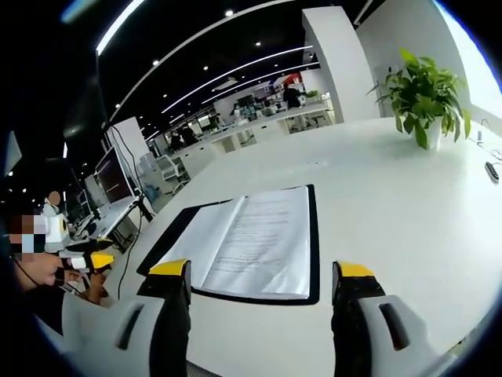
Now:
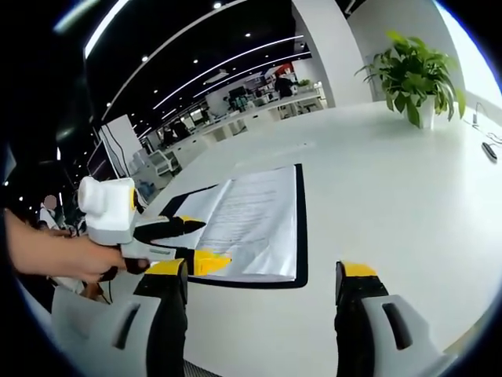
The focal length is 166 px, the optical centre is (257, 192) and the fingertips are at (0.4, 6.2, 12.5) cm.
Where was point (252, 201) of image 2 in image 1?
[266, 221]
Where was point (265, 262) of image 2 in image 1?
[282, 282]
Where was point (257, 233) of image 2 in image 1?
[274, 254]
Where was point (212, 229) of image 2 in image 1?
[228, 247]
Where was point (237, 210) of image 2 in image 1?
[252, 229]
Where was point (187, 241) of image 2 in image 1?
[202, 258]
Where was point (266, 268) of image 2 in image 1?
[283, 287]
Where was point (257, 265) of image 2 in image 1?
[275, 284]
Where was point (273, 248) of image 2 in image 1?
[289, 269]
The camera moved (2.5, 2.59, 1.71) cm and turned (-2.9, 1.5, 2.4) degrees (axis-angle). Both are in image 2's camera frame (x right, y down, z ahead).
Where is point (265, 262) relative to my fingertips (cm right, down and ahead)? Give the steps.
Match in image 1: (282, 282)
Lens distortion: too large to triangulate
Estimated depth ≈ 19.9 cm
Right of the camera ≈ 1.0 cm
Down from the camera ≈ 9.1 cm
From the fingertips = (right, down, depth) - fingertips = (1.0, 9.1, 19.9) - (0.4, 6.2, 12.5) = (0.6, 2.9, 7.4) cm
Would the fingertips close on that exact spot? no
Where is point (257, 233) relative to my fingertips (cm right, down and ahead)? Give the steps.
Match in image 1: (274, 254)
Lens distortion: too large to triangulate
Estimated depth ≈ 25.8 cm
Right of the camera ≈ 0.0 cm
Down from the camera ≈ 6.6 cm
From the fingertips = (right, down, depth) - fingertips = (0.0, 6.6, 25.8) - (0.4, 6.2, 12.5) = (-0.4, 0.4, 13.3) cm
Would the fingertips close on that exact spot? no
